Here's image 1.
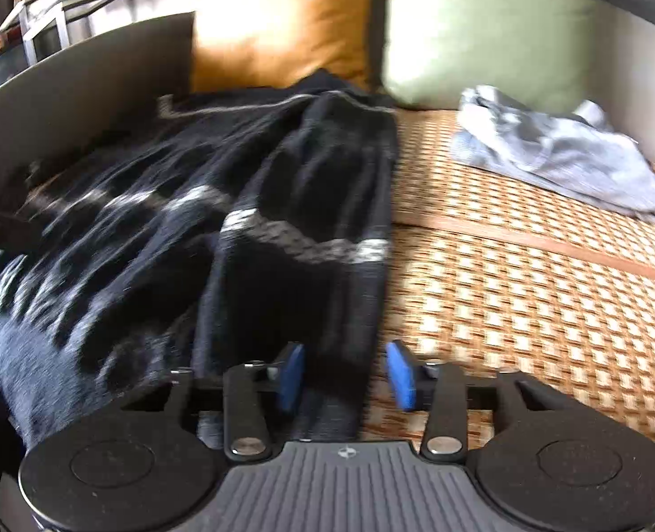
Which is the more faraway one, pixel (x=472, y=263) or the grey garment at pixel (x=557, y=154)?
grey garment at pixel (x=557, y=154)

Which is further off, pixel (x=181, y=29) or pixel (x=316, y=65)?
pixel (x=181, y=29)

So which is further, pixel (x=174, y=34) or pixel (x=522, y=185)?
pixel (x=174, y=34)

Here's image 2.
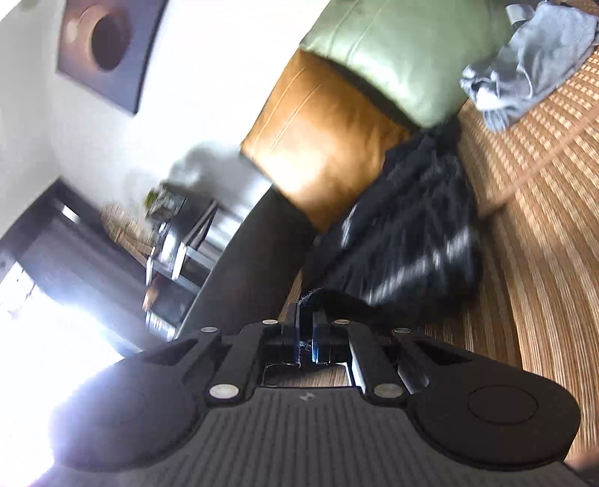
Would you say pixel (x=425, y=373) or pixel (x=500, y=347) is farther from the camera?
pixel (x=500, y=347)

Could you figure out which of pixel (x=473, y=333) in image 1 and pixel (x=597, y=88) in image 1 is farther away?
pixel (x=597, y=88) in image 1

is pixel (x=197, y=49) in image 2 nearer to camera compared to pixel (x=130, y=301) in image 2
Yes

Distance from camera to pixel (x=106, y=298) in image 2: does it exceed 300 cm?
No

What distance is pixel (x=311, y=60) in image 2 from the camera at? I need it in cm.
56.2

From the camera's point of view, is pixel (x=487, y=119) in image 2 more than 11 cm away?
Yes

